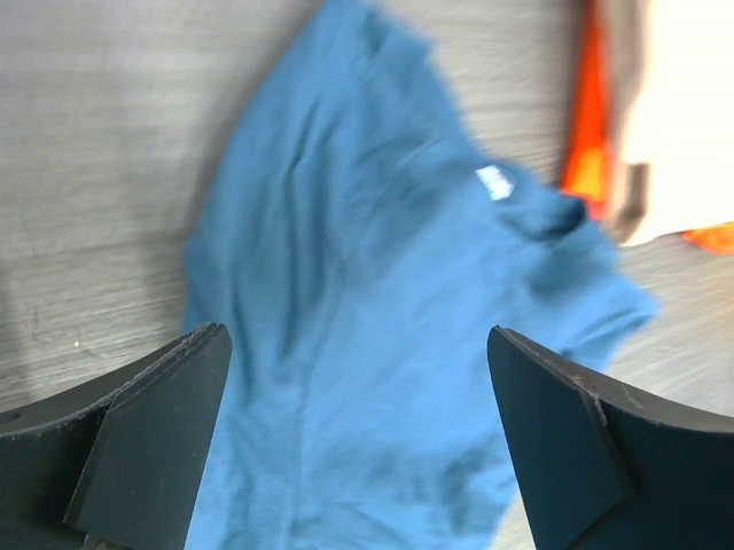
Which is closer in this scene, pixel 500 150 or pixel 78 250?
pixel 78 250

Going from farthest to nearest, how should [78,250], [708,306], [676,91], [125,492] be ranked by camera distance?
[708,306]
[676,91]
[78,250]
[125,492]

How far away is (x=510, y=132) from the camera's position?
10.90 inches

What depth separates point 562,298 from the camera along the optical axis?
27.8 cm

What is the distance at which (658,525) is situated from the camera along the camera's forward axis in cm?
6.7

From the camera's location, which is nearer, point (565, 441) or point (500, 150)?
point (565, 441)

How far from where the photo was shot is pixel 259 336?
0.669 ft

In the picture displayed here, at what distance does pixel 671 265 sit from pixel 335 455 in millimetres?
315

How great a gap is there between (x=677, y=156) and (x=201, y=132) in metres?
0.281

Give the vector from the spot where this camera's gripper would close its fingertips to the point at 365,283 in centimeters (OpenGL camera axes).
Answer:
(0.2, 1.5, -7.4)

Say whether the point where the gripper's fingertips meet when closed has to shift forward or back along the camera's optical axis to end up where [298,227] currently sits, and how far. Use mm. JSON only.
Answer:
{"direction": "forward", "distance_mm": 55}

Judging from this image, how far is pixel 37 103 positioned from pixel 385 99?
0.147 m

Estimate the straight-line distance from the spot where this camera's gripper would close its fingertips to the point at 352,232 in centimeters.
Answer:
7.8

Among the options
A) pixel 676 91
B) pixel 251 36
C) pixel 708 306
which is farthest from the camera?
pixel 708 306

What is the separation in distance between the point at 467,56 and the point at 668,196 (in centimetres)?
16.1

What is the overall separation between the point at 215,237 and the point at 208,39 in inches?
3.47

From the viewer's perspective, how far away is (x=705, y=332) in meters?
0.400

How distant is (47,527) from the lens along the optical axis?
67 millimetres

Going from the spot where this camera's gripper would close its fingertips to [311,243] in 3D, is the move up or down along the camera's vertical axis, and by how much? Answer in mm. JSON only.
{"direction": "up", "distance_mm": 34}

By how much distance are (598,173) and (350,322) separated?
0.193 metres

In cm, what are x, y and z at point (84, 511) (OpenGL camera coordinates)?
(-4.6, -3.8, -7.2)

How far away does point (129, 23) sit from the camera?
7.17 inches

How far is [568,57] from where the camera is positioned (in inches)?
11.52

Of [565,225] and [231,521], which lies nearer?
[231,521]

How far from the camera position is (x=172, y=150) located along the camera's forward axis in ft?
0.636

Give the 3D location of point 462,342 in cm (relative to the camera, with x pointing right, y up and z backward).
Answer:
(5.4, -3.7, -25.6)

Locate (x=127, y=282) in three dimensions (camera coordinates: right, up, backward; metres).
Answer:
(-0.103, -0.002, -0.191)
